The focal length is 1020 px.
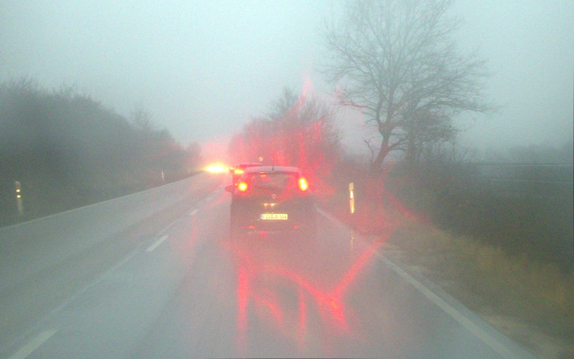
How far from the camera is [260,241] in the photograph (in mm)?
18669

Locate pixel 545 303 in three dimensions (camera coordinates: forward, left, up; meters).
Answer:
(11.01, -2.80, -1.37)

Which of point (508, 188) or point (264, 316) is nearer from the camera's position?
point (264, 316)

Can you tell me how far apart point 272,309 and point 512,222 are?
7.62 metres

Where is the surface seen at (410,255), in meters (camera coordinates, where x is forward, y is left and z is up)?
(16.72, -2.04, -1.29)

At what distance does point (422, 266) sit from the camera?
15.2m

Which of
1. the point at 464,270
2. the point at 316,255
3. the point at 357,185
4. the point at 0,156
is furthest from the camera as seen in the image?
the point at 0,156

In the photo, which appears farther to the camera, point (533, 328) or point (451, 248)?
point (451, 248)

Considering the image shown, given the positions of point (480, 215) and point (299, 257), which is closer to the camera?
point (299, 257)

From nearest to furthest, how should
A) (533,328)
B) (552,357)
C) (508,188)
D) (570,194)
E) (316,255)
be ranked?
1. (552,357)
2. (533,328)
3. (316,255)
4. (570,194)
5. (508,188)

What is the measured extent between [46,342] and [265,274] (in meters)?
10.2

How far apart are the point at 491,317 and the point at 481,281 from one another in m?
2.19

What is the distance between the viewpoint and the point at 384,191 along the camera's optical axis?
29065mm

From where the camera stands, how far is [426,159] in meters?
39.6

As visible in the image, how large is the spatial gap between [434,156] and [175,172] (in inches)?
1643

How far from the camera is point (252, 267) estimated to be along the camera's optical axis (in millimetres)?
18595

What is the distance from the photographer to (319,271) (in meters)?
18.5

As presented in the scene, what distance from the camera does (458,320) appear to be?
10.3 meters

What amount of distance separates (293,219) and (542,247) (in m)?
6.65

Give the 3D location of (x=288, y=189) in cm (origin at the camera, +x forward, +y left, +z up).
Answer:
(1867, -6, -25)

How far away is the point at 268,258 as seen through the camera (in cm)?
1860

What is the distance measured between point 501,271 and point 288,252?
5.61 m

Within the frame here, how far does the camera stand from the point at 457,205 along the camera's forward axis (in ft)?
105
